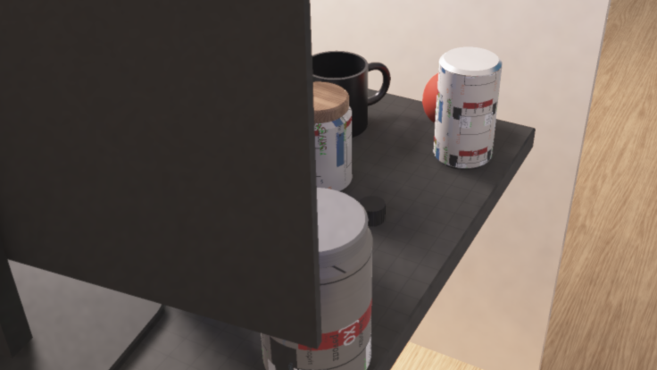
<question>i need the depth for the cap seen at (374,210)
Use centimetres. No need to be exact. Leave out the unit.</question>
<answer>78</answer>
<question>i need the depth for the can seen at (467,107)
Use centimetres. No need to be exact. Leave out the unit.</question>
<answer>82</answer>
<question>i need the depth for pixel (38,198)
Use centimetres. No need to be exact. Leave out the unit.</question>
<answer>55</answer>
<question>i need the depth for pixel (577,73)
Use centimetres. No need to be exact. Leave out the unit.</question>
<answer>119</answer>
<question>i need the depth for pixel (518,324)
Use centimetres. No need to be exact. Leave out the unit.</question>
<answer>151</answer>
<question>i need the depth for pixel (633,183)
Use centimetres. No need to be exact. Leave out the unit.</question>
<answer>217</answer>
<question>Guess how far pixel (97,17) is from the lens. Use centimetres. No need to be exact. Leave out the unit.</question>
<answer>44</answer>
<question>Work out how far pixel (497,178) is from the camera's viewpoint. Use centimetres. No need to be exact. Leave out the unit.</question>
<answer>86</answer>
